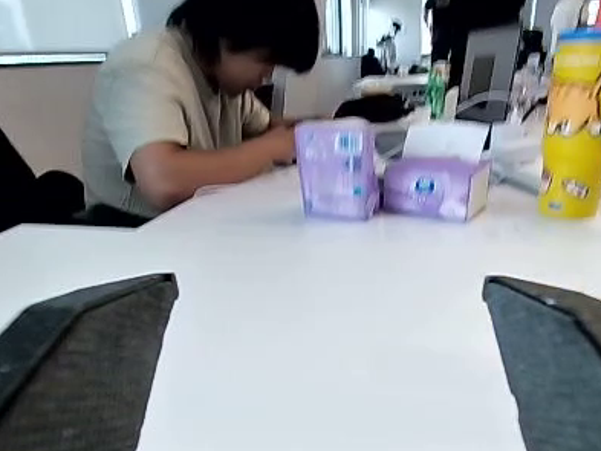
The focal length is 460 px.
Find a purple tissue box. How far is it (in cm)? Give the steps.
Pixel: (340, 185)
Opposite edges: (333, 121), (342, 217)
Apparent size = √((342 − 333)² + (217 − 121)²) = 96 px
Physical size ≈ 12.3 cm
Distance from the camera = focal length × physical size ÷ apparent size = 460 × 12.3 ÷ 96 = 58.9 cm
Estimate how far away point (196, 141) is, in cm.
89.2
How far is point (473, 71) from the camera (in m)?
1.078
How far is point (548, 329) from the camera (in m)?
0.073
